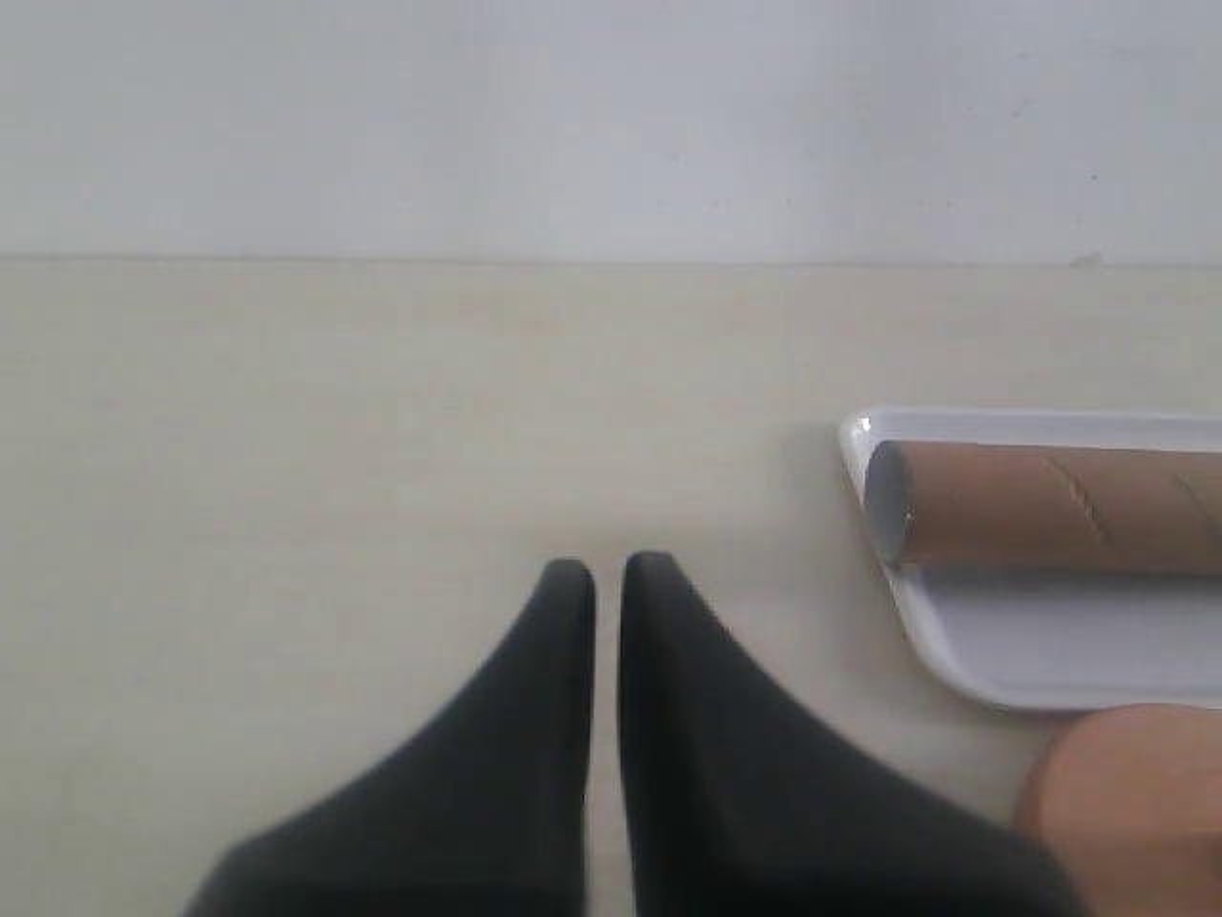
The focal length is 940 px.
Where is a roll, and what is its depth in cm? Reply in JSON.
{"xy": [1058, 507], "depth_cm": 37.5}
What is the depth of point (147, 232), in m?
0.664
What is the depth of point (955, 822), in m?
0.061
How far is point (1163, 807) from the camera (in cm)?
29.1
